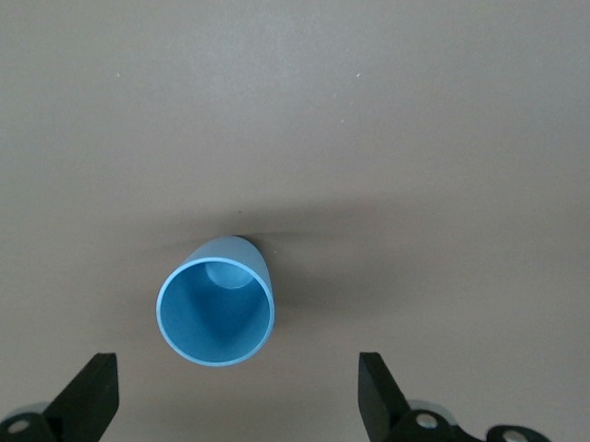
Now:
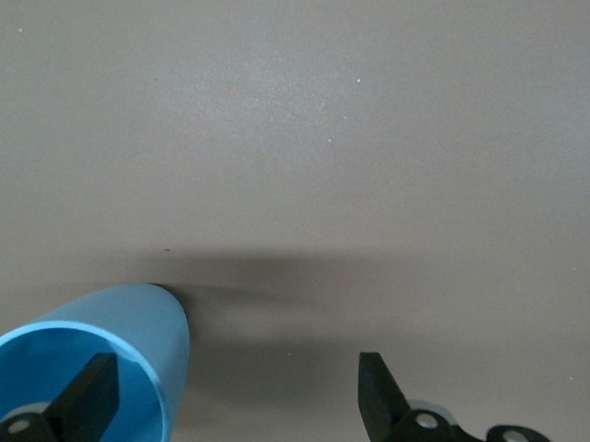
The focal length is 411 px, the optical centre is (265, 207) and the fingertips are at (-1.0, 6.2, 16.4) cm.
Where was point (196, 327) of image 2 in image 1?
[270, 261]
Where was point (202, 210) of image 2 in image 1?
[259, 181]
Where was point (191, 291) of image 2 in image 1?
[260, 237]
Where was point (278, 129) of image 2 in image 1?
[304, 117]
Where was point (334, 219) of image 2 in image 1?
[351, 177]
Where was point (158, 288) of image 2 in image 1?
[239, 238]
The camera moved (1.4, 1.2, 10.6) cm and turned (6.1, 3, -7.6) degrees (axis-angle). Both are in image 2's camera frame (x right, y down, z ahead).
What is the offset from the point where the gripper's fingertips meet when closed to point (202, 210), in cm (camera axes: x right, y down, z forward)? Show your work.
In image 1: (259, 181)
Lens distortion: small
Without the rotation = (259, 181) rotated by (-6.1, -3, 7.6) degrees = (238, 223)
Shift in x = 238 - 202 = 36 px
Pixels from centre = 238 - 265 = -27 px
Depth = (focal length * move right - pixels from centre * move ahead) / shift = (411 * 1.4 - (-27) * 10.6) / 36 = (575.4 - (-286.2)) / 36 = 861.6 / 36 = 23.9 cm
Right of the camera = (x - centre x) * depth / focal length = (202 - 265) * 23.9 / 411 = -3.7 cm
Down from the camera = (y - centre y) * depth / focal length = (210 - 207) * 23.9 / 411 = 0.2 cm
From the fingertips = (right, down, depth) - fingertips = (-3.7, 0.2, 23.9) - (-1.0, 6.2, 16.4) = (-2.7, -6.0, 7.5) cm
If I closed now, would that point be between the fingertips? no
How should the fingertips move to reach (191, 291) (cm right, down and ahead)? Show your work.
In image 1: (260, 237)
Lens distortion: small
Without the rotation = (260, 237) rotated by (-6.1, -3, 7.6) degrees = (231, 279)
Shift in x = 231 - 191 = 40 px
Pixels from centre = 231 - 265 = -34 px
Depth = (focal length * move right - pixels from centre * move ahead) / shift = (411 * 1.4 - (-34) * 10.6) / 40 = (575.4 - (-360.4)) / 40 = 935.8 / 40 = 23.4 cm
Right of the camera = (x - centre x) * depth / focal length = (191 - 265) * 23.4 / 411 = -4.2 cm
Down from the camera = (y - centre y) * depth / focal length = (291 - 207) * 23.4 / 411 = 4.8 cm
From the fingertips = (right, down, depth) - fingertips = (-4.2, 4.8, 23.4) - (-1.0, 6.2, 16.4) = (-3.2, -1.4, 7.0) cm
If I closed now, would that point be between the fingertips? no
